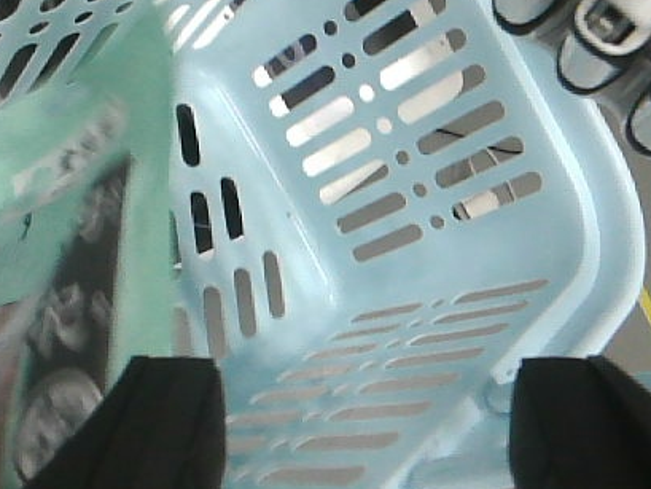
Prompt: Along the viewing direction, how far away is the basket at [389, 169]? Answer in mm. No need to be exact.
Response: That's 378 mm.

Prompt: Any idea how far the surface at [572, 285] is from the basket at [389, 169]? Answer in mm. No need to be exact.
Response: approx 110 mm

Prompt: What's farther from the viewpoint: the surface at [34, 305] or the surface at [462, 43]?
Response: The surface at [462, 43] is further away.

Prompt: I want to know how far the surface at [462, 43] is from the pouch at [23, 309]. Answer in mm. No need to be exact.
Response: Roughly 200 mm in a straight line.

